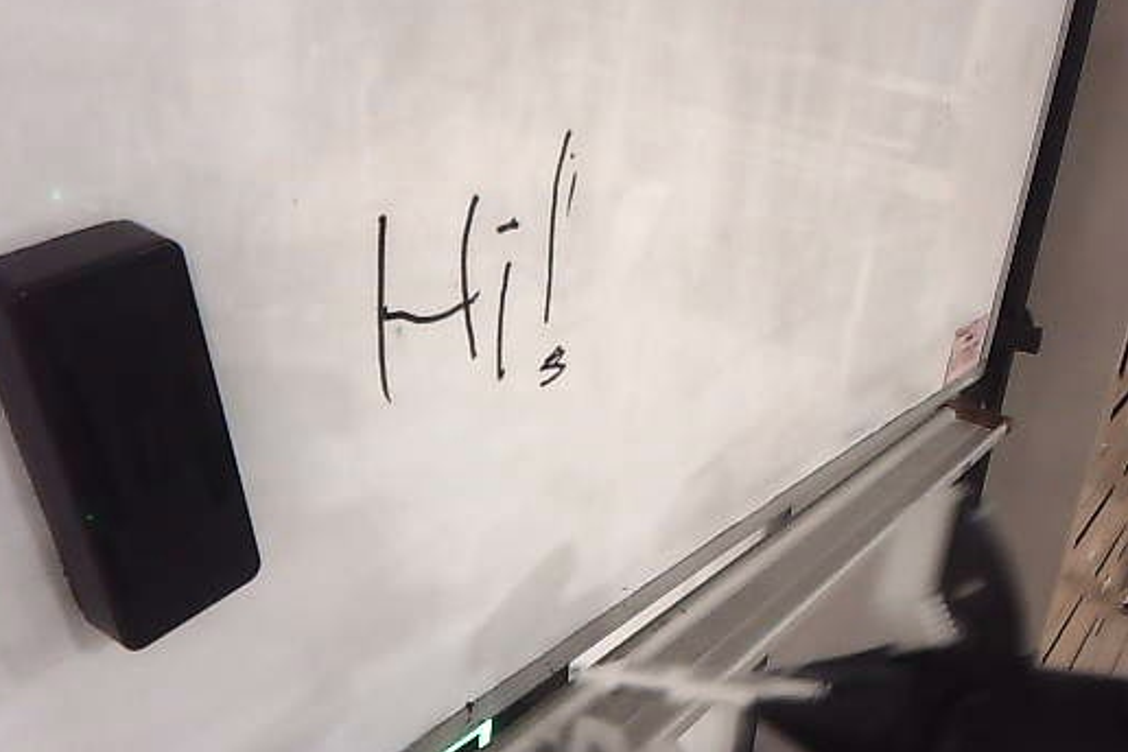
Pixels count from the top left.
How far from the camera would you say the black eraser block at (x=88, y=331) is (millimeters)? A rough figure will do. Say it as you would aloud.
Two hundred sixty-five millimetres.
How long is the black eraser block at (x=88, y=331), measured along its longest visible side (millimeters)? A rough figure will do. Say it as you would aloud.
One hundred twenty-seven millimetres.
